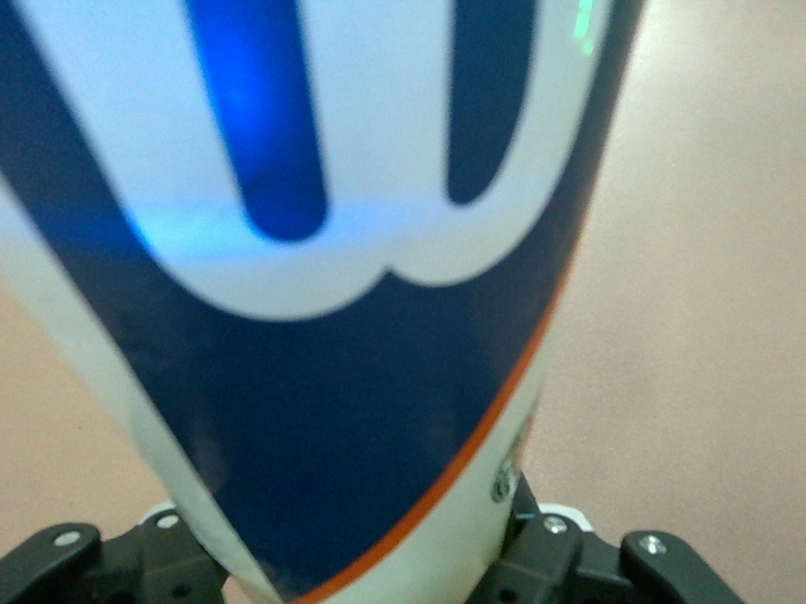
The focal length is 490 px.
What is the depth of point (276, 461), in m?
0.06
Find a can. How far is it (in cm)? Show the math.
Position in the image: (354, 316)
Edge pixels: (24, 301), (556, 301)
Span in the image = 556 - 24 = 532 px
True span ~ 6.2 cm
Depth = focal length * true span / span in the image = 490 * 6.2 / 532 = 5.7 cm
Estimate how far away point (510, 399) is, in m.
0.07
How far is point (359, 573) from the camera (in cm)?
8.0
